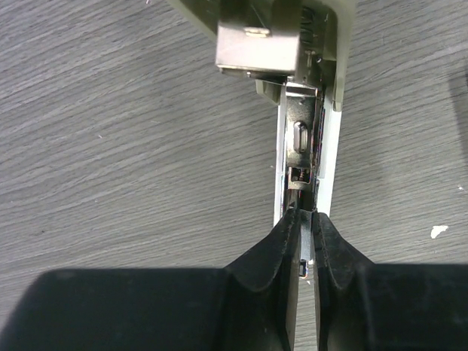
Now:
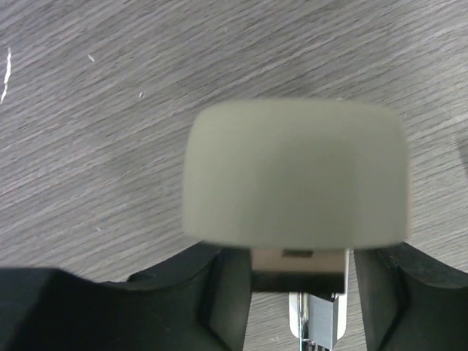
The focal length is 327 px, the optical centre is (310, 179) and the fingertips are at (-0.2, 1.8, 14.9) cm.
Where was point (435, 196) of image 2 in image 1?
[422, 128]
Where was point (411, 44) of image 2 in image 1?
out of view
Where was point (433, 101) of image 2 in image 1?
[428, 29]
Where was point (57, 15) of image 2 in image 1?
out of view
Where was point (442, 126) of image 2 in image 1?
[435, 57]
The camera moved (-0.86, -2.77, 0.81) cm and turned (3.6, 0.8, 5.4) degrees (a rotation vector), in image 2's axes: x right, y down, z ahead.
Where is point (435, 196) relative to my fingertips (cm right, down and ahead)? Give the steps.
Same point in image 1: (422, 128)
Lens distortion: small
Corrected for the turn = (422, 128) rotated by (-3.6, -0.8, -5.4) degrees = (412, 139)
Disparity in y = 139 - 196 = -57 px
Pixels from centre = 139 - 179 = -40 px
Depth = (focal length * move down - pixels from centre * move ahead) / disparity = (327 * (-2.77) - (-40) * 0.81) / (-57) = (-905.79 - (-32.4)) / (-57) = -873.39 / (-57) = 15.3 cm
Right of the camera = (x - centre x) * depth / focal length = (435 - 310) * 15.3 / 327 = 5.8 cm
Down from the camera = (y - centre y) * depth / focal length = (196 - 179) * 15.3 / 327 = 0.8 cm
From the fingertips = (right, down, depth) - fingertips = (5.8, 0.8, 15.3) - (-0.2, 1.8, 14.9) = (6.0, -1.0, 0.4) cm
Would the fingertips close on that exact spot? no
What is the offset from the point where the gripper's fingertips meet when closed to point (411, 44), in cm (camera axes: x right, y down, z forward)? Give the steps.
Same point in image 1: out of view, so can't triangulate
Estimated depth: about 13.0 cm
Right of the camera = (x - centre x) * depth / focal length = (411 - 310) * 13.0 / 327 = 4.0 cm
Down from the camera = (y - centre y) * depth / focal length = (44 - 179) * 13.0 / 327 = -5.4 cm
From the fingertips = (right, down, depth) - fingertips = (4.0, -5.4, 13.0) - (-0.2, 1.8, 14.9) = (4.2, -7.2, -1.9) cm
Would the fingertips close on that exact spot? no
